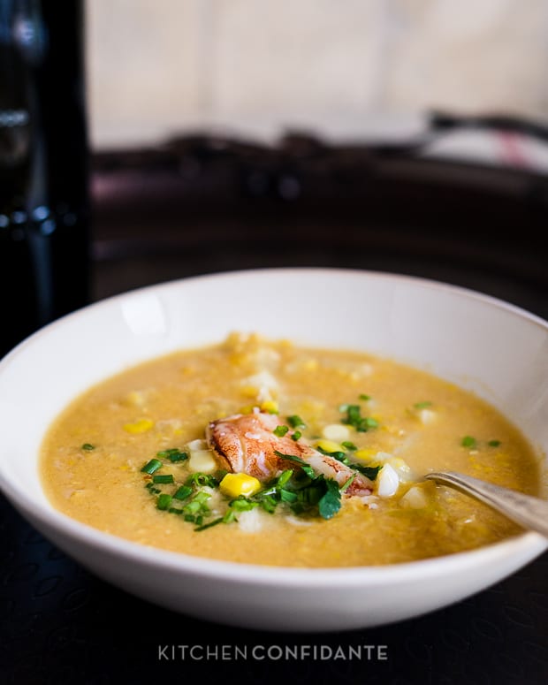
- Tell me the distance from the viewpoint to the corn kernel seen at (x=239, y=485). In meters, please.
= 0.380
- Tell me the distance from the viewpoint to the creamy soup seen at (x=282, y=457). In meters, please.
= 0.392
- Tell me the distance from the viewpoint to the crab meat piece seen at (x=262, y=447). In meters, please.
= 0.394
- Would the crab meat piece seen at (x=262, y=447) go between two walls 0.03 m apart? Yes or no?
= yes
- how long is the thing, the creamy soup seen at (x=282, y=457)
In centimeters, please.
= 15.2
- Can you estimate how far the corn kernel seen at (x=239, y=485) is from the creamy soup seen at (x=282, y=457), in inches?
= 0.7
